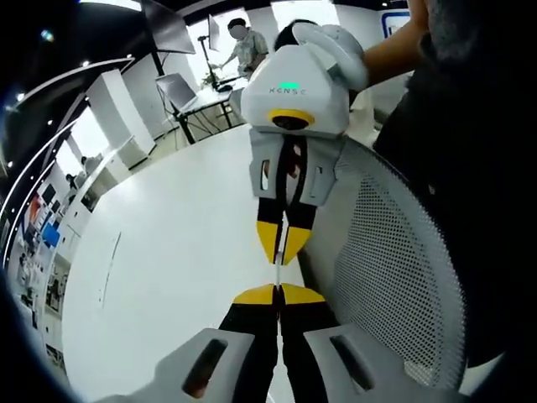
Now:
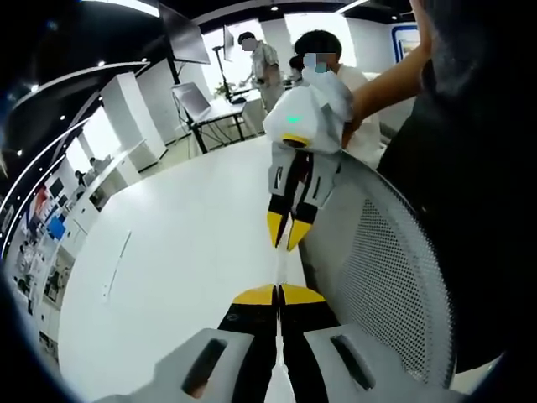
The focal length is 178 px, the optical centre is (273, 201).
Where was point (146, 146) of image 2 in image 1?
[135, 142]
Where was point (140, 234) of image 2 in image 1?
[131, 233]
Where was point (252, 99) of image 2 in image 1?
[240, 87]
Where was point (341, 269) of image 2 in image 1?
[340, 258]
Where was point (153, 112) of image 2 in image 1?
[139, 107]
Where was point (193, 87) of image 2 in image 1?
[178, 78]
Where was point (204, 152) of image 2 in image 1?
[191, 143]
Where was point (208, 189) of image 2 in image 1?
[197, 180]
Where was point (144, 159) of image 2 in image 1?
[134, 156]
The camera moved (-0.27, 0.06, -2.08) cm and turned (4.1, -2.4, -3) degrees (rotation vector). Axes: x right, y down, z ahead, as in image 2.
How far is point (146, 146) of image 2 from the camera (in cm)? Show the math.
Same point in image 1: (135, 142)
Lens distortion: too large to triangulate
Estimated depth ≈ 313.9 cm
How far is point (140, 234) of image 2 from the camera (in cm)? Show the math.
Same point in image 1: (131, 233)
Lens distortion: too large to triangulate
Estimated depth ≈ 47.0 cm
